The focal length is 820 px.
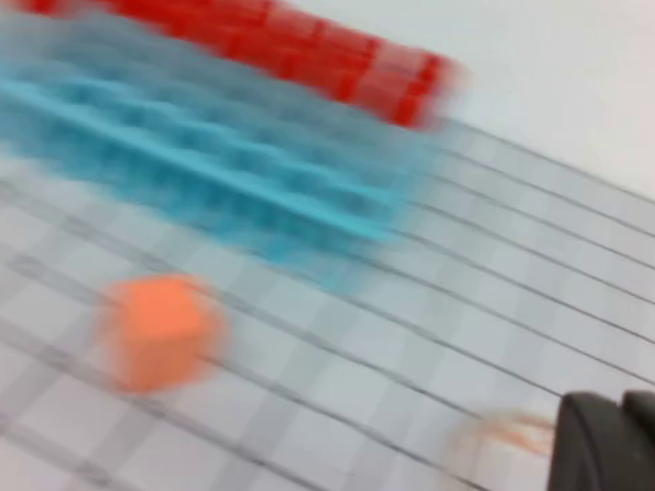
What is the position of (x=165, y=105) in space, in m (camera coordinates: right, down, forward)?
(-0.090, -0.078, 0.453)

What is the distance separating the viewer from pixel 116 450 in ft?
1.13

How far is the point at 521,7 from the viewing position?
60.2 cm

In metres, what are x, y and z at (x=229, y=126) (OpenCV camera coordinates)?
(-0.055, -0.068, 0.464)

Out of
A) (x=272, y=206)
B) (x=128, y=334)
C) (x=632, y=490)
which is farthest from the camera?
(x=272, y=206)

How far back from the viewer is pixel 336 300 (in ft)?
1.50

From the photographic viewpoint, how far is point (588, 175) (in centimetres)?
64.9

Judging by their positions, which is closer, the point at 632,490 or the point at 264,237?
the point at 632,490

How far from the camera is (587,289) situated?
535 millimetres

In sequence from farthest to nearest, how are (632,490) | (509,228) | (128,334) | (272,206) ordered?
(509,228) > (272,206) > (128,334) > (632,490)

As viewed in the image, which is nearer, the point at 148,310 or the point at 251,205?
the point at 148,310

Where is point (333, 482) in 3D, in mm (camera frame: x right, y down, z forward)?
(2, 103, 363)

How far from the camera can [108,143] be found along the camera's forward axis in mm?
456

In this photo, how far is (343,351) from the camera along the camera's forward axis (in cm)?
42.8

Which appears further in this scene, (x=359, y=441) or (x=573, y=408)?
(x=359, y=441)

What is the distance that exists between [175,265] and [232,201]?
0.158ft

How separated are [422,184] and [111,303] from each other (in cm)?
25.3

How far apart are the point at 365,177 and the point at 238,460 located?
174 mm

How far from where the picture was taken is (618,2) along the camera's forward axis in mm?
577

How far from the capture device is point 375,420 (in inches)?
15.67

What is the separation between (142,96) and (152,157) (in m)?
0.04

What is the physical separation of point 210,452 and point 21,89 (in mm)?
229

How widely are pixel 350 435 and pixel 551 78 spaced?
1.166ft
